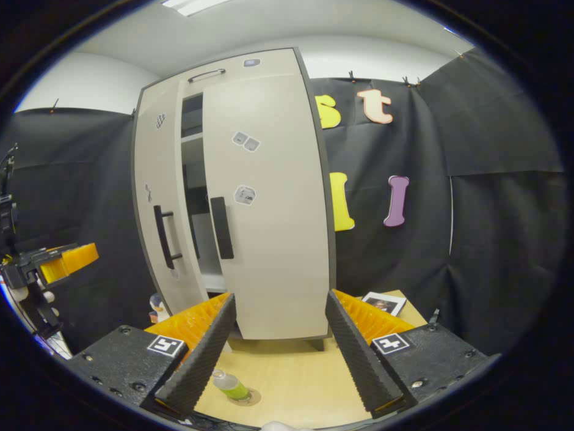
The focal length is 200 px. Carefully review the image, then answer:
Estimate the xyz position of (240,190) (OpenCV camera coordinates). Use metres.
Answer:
(-0.099, -0.061, 0.404)

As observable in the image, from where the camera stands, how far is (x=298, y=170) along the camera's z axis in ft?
1.28

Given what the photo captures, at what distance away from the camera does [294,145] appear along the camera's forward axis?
38.3 centimetres

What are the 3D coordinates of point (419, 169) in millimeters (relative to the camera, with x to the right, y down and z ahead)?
(684, -269, 814)

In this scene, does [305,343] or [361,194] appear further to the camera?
[361,194]

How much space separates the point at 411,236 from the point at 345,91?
96.2 cm

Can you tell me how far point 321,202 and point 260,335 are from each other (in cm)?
48.0

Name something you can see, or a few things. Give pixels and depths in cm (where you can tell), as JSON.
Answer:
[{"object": "round coaster", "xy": [251, 399]}, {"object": "desk", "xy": [298, 386]}, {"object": "photo card", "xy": [383, 303], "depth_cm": 61.6}]

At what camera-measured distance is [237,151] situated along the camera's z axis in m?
0.39

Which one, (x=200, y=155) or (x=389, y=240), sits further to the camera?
(x=389, y=240)

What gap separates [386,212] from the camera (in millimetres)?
902

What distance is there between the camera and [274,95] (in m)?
0.36

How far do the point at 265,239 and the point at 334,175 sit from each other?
63.1 cm

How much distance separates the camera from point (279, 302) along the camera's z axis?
45.5cm

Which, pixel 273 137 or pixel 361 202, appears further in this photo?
pixel 361 202

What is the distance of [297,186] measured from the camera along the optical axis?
39.7 centimetres

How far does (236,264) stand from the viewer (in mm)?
436

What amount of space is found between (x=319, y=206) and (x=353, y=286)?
0.84 m
